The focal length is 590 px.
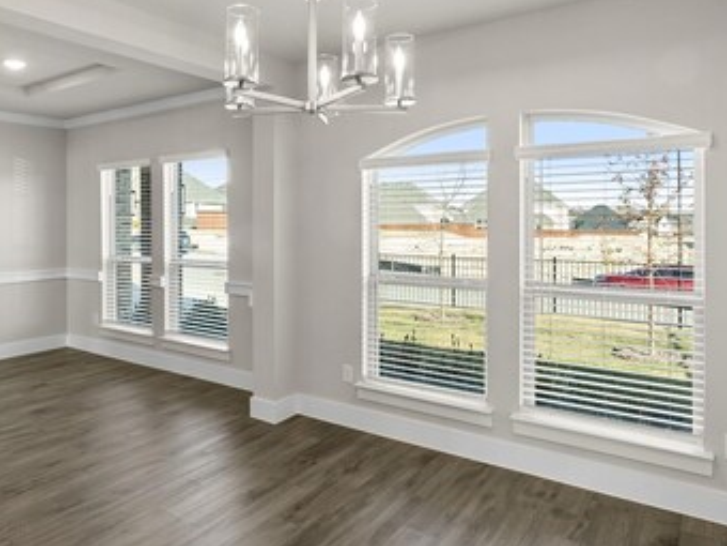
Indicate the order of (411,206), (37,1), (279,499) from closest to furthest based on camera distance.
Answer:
(37,1) < (279,499) < (411,206)

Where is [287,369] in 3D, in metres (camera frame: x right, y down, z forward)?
(-0.61, 0.73, 4.60)

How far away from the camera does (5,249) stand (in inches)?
246

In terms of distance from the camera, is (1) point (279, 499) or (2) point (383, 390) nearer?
(1) point (279, 499)

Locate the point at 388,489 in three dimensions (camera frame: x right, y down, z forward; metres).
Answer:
(0.11, 1.20, 3.49)

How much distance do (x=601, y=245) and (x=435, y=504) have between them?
5.52 ft

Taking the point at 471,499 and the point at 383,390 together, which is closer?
the point at 471,499

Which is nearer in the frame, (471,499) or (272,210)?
(471,499)

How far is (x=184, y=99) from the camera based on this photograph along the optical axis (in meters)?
5.44

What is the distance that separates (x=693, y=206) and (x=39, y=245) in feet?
21.1

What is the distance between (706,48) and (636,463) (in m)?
2.18

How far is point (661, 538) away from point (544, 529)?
0.53m

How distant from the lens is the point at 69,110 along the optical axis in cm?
601

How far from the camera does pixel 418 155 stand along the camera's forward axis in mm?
3997

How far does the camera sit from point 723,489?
10.6 feet

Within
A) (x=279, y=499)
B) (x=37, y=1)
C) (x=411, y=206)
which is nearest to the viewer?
(x=37, y=1)

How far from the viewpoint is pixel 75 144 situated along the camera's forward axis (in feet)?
21.6

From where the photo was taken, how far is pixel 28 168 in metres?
6.37

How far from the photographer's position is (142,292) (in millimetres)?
6146

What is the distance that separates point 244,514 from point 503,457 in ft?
5.31

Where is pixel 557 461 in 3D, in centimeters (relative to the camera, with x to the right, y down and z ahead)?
(108, 106, 365)

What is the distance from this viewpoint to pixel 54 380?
5.49 metres

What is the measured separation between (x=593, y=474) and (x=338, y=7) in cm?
298
